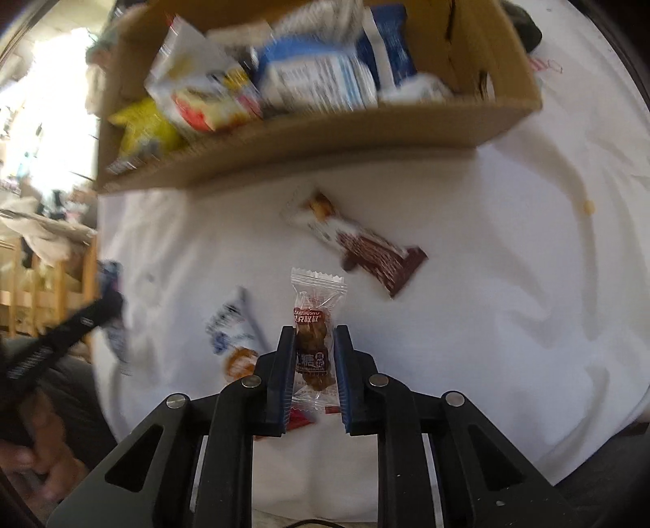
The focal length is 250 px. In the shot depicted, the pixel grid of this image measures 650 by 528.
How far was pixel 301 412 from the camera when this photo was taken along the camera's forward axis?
13.5 cm

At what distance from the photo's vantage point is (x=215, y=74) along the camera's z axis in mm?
103

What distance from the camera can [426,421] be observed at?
6.2 centimetres

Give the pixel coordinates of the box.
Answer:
(325,146)

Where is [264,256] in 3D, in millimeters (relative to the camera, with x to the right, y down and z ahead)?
(-34, -9, 166)

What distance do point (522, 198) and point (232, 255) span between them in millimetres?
201

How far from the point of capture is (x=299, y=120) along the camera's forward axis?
78mm

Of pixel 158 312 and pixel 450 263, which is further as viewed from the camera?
pixel 158 312

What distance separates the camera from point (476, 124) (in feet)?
0.247

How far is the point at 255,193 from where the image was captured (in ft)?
0.579

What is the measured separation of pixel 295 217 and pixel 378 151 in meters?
0.070

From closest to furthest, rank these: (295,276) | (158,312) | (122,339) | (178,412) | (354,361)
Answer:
(178,412)
(354,361)
(295,276)
(122,339)
(158,312)

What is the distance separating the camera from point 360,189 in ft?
0.485

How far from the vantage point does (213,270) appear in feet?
0.597

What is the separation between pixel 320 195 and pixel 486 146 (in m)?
0.118

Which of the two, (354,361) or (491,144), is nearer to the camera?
(354,361)

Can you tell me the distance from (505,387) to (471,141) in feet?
0.455

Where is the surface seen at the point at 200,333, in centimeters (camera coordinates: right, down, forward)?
(-9.1, 5.0, 17.9)
